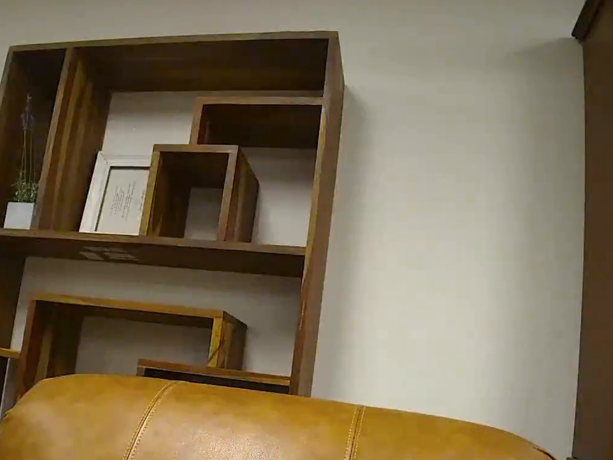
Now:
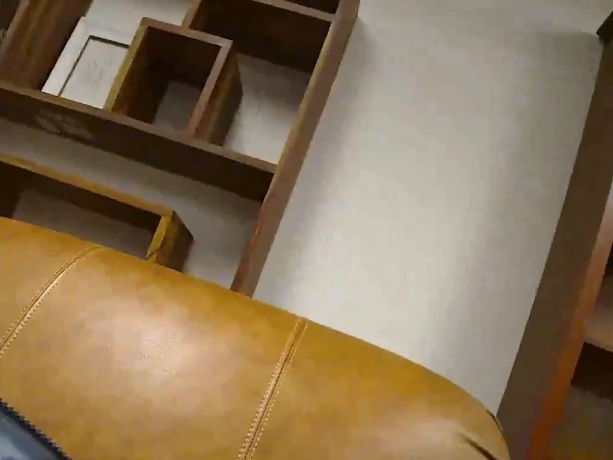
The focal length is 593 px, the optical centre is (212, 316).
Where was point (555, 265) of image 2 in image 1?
[592, 268]
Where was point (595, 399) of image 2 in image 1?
out of view
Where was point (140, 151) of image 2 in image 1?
[180, 261]
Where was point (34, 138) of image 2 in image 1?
[82, 269]
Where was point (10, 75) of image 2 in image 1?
[50, 222]
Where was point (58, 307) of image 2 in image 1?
[151, 451]
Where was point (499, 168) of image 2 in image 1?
[514, 189]
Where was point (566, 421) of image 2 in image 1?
out of view
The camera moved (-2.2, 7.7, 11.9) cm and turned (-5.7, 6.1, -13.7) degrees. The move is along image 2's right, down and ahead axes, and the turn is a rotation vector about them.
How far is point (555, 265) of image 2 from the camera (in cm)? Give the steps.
Match in image 1: (592, 268)
Lens distortion: too large to triangulate
Estimated depth: about 150.8 cm
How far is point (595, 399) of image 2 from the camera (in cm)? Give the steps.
Match in image 1: out of view, so can't triangulate
Estimated depth: about 151.6 cm
